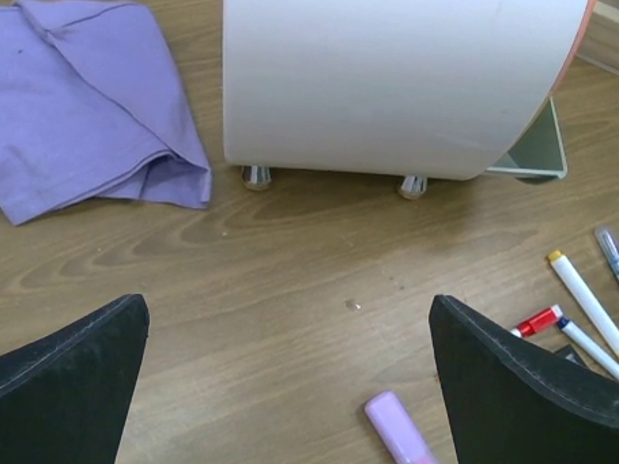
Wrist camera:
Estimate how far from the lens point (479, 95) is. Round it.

Roughly 0.27 m.

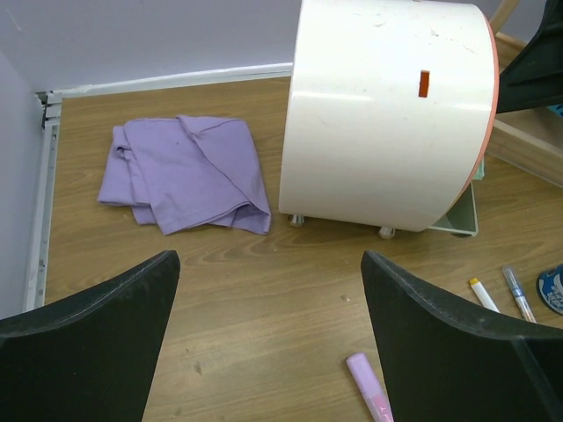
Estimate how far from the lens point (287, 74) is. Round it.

Roughly 0.62 m.

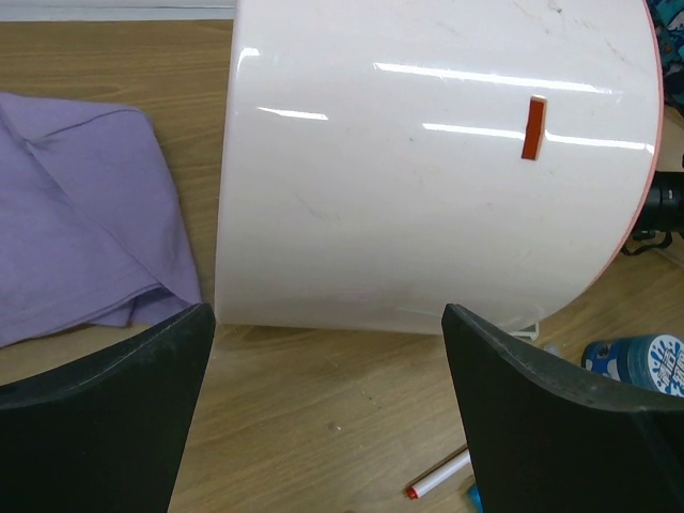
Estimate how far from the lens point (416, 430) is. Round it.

Roughly 0.36 m.

